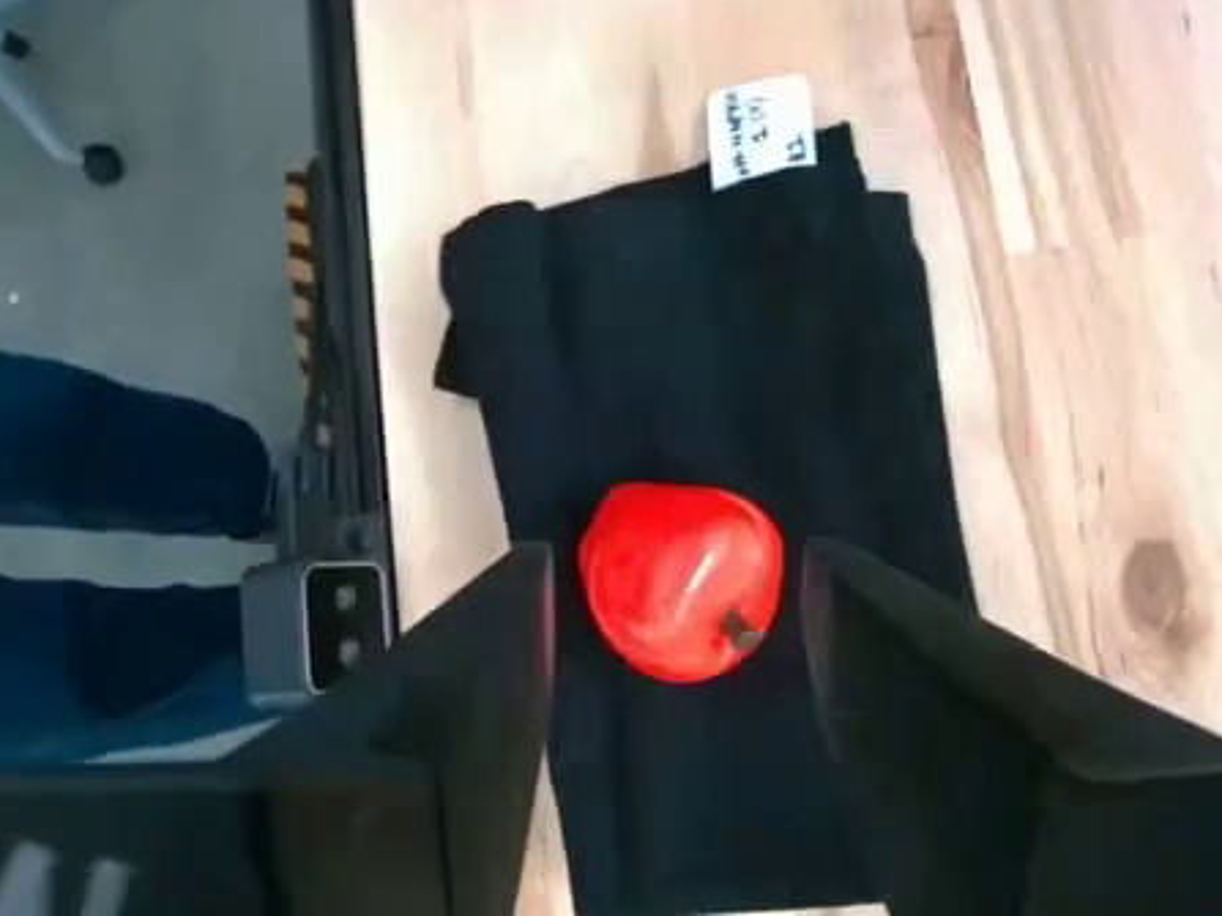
What would you say the width of the red fruit located at (676, 581) is?
=> 5.9 cm
the depth at the red fruit located at (676, 581)?
=> 24.4 cm
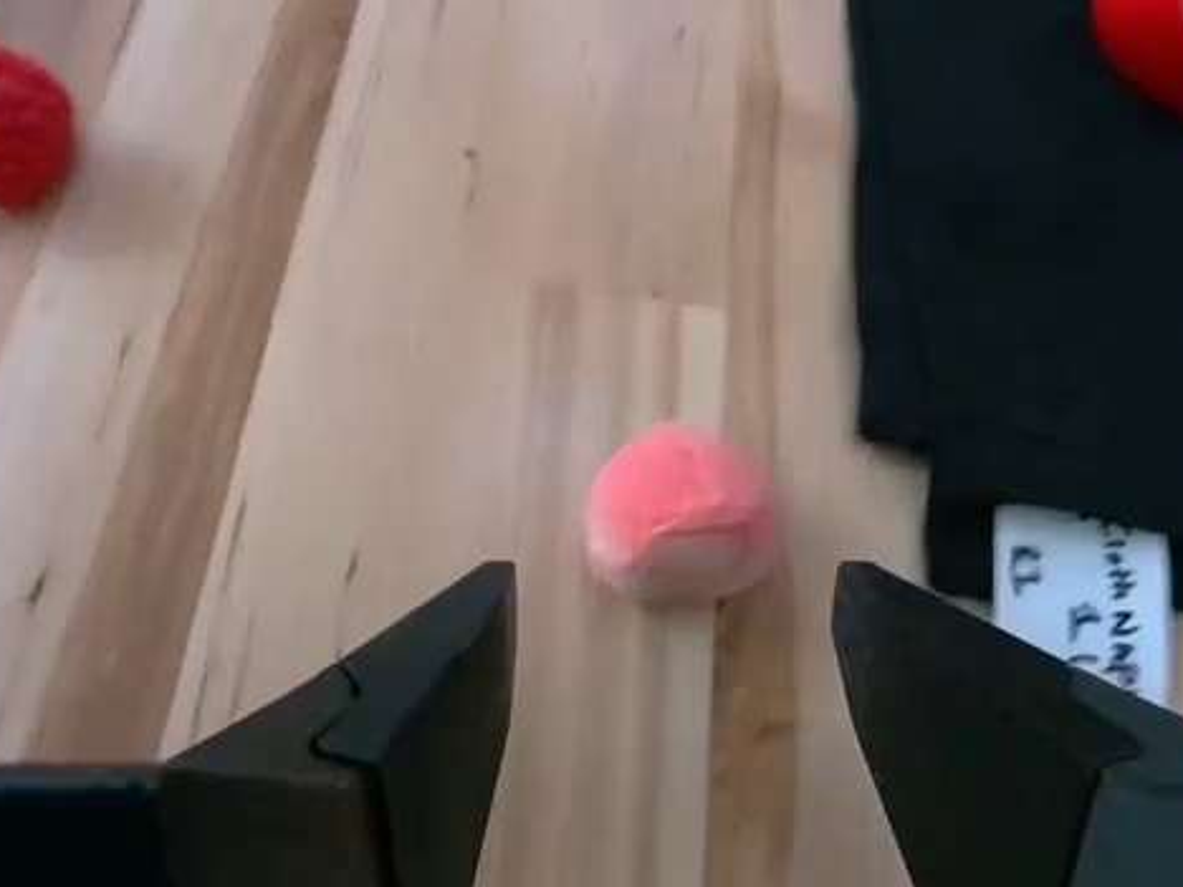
What would you say the width of the small pink berry located at (681, 514) is?
=> 3.1 cm
the depth at the worktop located at (388, 304)?
=> 16.2 cm
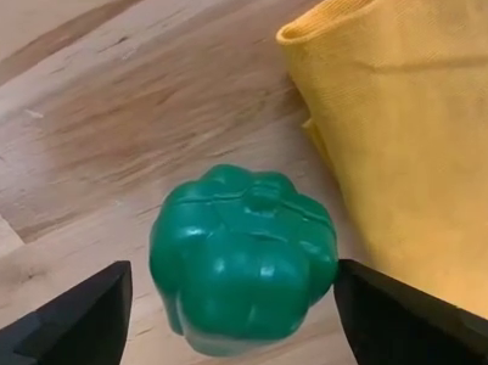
What would you say the width of the green pepper located at (244, 253) is?
=> 4.5 cm
the depth at the yellow cloth located at (437, 147)?
=> 10.2 cm
